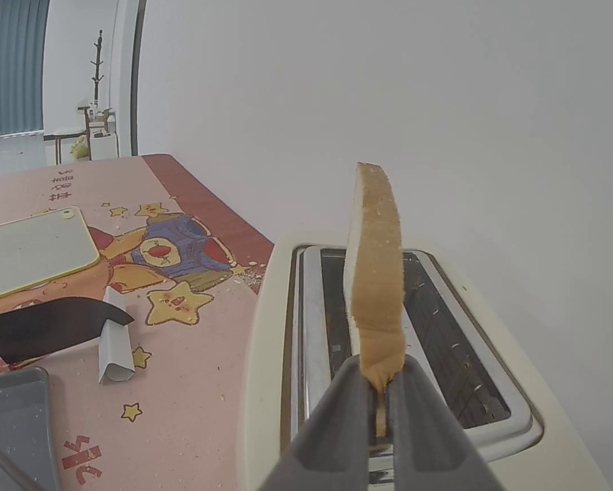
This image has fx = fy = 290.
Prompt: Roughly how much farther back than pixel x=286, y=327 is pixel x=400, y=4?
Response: 3.4 inches

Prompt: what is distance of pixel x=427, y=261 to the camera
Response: 7.5 inches

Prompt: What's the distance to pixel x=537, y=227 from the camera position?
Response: 7.2 inches

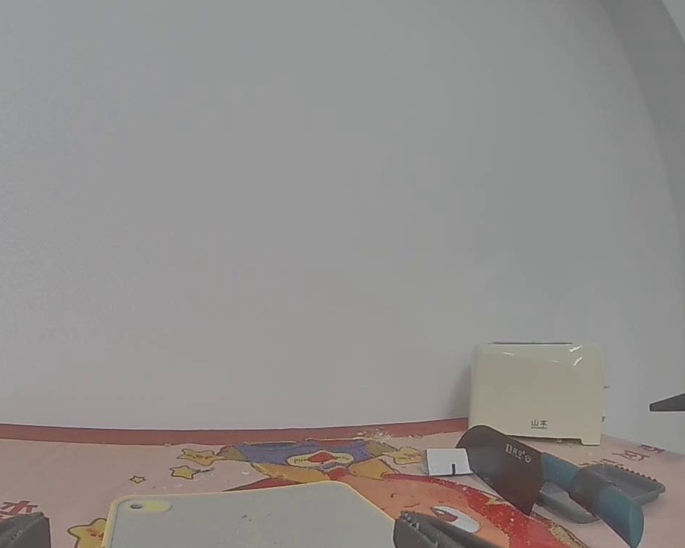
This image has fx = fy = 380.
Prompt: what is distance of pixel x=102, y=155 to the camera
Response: 24.0 inches

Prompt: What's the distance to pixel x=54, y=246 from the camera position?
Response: 21.7 inches

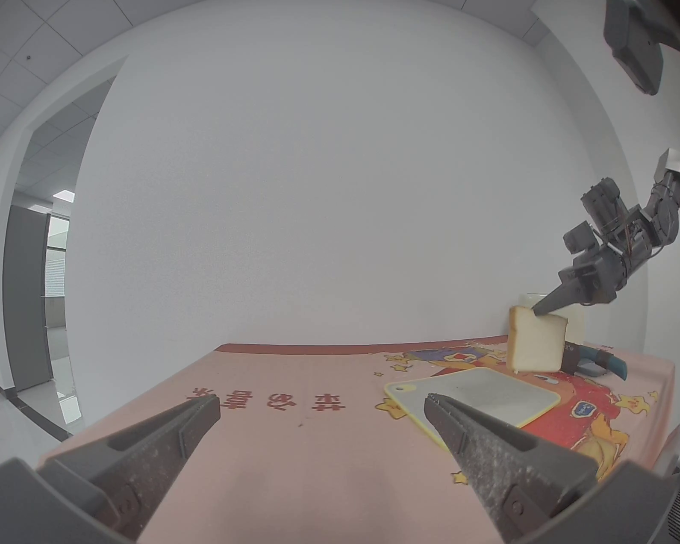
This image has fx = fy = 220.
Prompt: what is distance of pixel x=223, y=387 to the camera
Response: 12.7 inches

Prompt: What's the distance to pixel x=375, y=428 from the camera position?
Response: 9.4 inches

